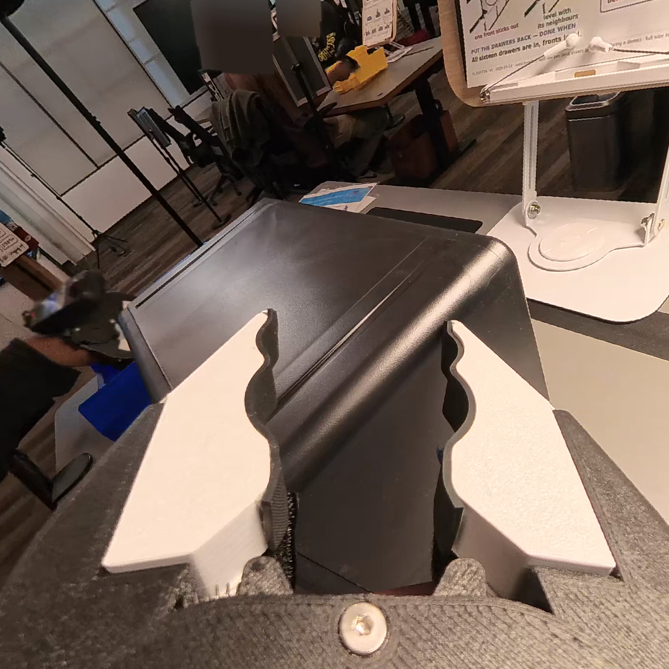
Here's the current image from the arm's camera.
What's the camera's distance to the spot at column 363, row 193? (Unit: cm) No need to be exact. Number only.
80

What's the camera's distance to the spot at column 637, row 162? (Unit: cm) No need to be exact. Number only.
176

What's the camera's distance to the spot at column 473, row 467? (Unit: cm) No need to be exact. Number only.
7

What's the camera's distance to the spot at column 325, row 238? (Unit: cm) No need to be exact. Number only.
24

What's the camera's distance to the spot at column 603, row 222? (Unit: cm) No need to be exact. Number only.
43

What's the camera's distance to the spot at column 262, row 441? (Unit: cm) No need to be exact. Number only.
8

